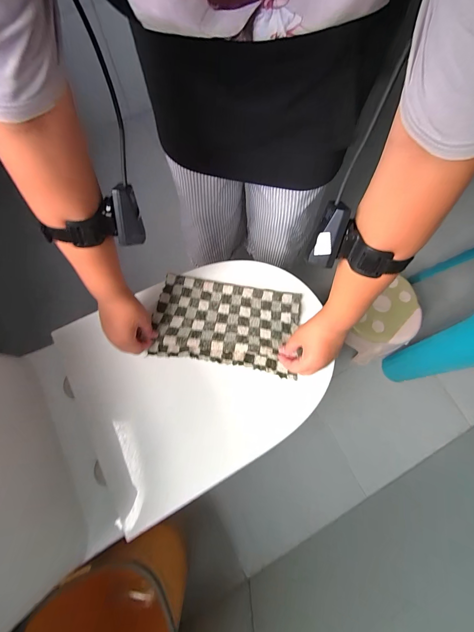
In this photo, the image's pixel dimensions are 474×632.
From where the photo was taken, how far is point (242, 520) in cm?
88.9

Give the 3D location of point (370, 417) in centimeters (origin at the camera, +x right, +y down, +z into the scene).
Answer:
(45.2, 34.5, 98.4)

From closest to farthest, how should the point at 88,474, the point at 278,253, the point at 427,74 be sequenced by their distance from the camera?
the point at 427,74 < the point at 88,474 < the point at 278,253

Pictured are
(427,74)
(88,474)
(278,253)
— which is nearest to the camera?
(427,74)

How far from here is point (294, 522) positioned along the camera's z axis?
863 mm

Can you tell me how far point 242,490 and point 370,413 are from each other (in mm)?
499

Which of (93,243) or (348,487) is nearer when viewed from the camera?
(93,243)

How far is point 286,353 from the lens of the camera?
1.572 ft

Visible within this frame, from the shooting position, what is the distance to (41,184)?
286mm

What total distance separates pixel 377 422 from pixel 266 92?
98.0 centimetres

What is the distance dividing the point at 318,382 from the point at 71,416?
0.46m

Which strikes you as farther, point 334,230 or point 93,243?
point 93,243

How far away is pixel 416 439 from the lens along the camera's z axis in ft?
3.05

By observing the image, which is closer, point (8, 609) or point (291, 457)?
point (8, 609)

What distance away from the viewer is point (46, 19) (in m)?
0.21

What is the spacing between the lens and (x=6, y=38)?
0.19 meters

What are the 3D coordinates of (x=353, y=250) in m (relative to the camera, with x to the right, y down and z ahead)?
(0.130, -0.074, 0.324)

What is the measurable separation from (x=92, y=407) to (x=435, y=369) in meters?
0.85

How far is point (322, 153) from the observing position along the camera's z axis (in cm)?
42.6

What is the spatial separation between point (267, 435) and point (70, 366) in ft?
1.20

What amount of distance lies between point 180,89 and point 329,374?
0.50 m

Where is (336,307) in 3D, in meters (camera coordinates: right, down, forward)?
(0.130, -0.011, 0.378)

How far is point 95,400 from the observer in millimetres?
515
